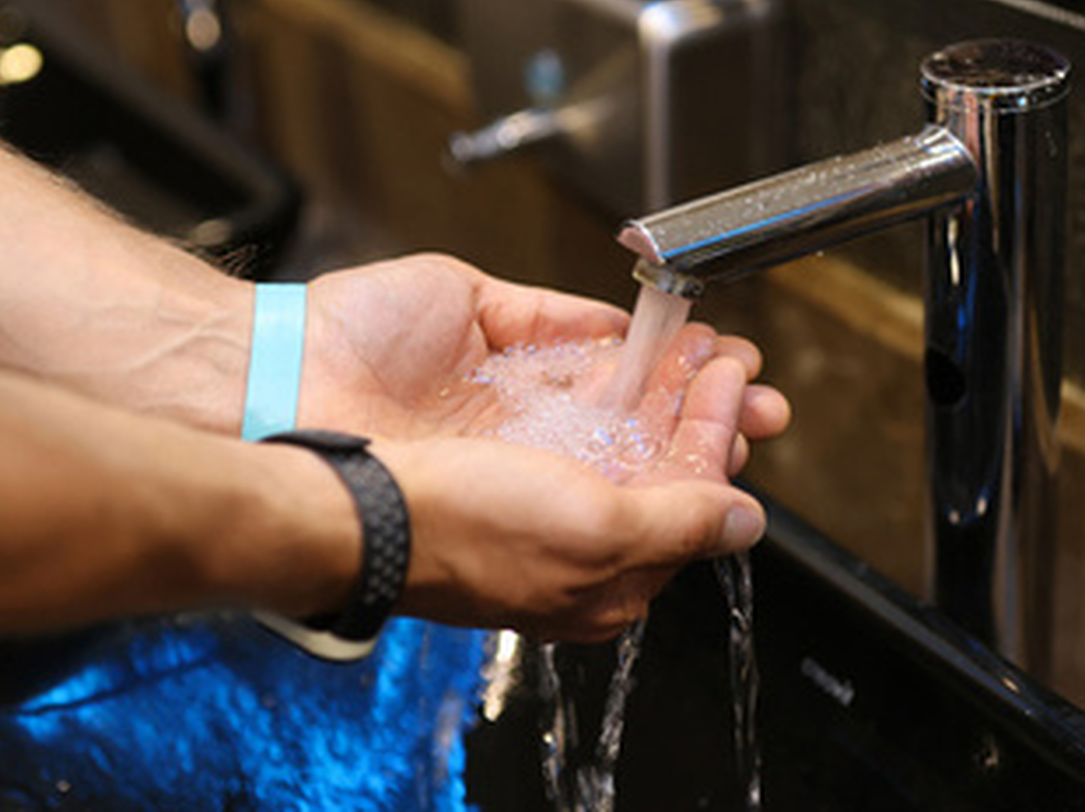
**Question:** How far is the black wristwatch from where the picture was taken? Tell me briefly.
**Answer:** 33.7in.

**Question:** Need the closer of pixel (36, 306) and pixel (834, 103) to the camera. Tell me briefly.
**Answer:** Pixel (36, 306), I think.

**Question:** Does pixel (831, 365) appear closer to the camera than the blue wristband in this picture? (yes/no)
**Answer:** No

